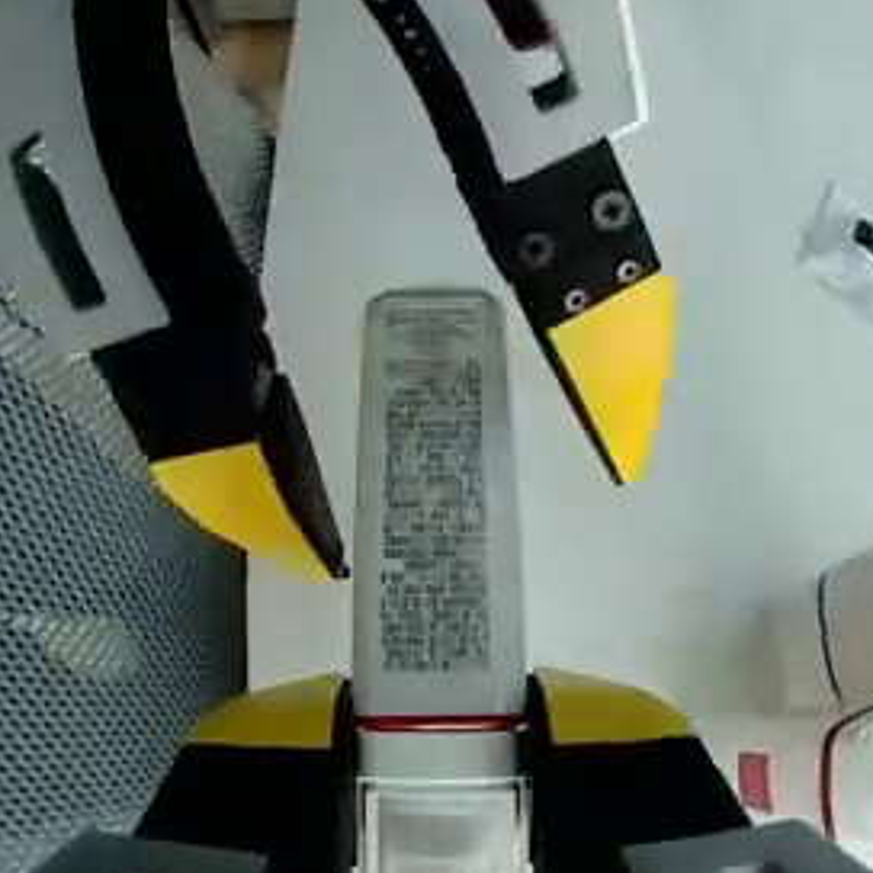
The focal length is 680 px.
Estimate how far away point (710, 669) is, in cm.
18.3
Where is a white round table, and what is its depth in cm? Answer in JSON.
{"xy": [778, 88], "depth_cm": 30.2}
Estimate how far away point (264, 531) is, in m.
0.116
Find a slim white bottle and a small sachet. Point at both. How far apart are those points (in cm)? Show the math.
Slim white bottle: at (431, 476), depth ~ 11.5 cm
Small sachet: at (864, 242), depth ~ 26.0 cm
Offset in the image plane ~ 20.6 cm
Depth offset = 26.0 - 11.5 = 14.5 cm
Total distance = sqrt(offset in the image plane**2 + depth offset**2) = sqrt(20.6**2 + 14.5**2) = 25.2 cm
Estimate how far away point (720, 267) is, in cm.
24.7
